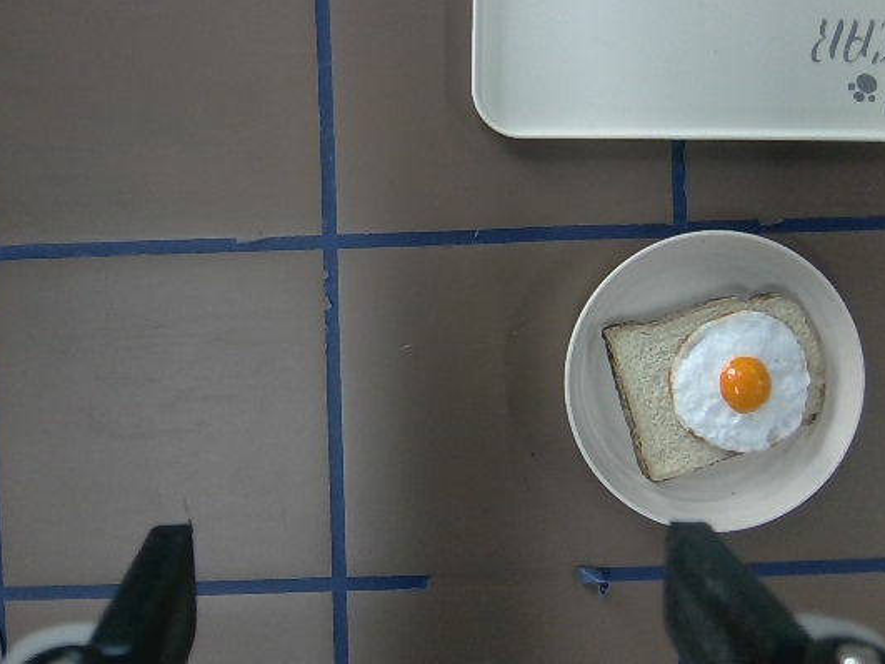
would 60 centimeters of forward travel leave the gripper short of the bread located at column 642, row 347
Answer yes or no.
no

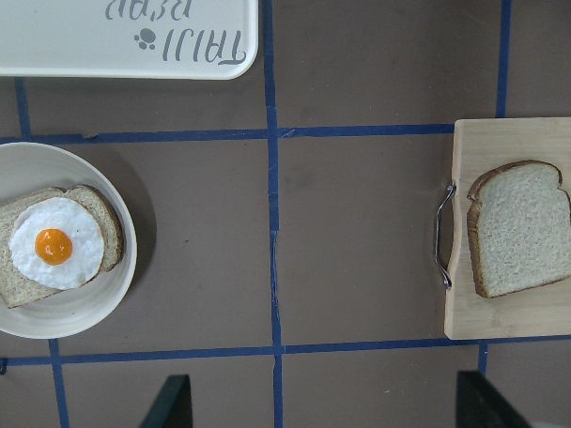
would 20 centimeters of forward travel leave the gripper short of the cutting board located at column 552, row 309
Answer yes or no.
yes

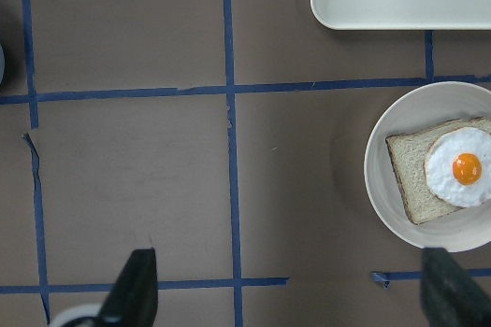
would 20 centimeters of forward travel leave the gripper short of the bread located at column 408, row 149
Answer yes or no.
yes

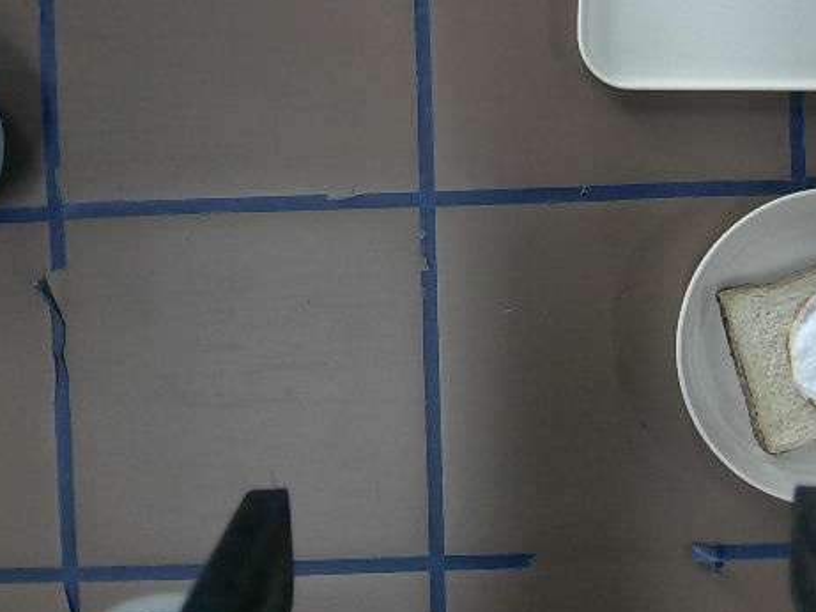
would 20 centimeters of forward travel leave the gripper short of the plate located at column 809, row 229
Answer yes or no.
yes

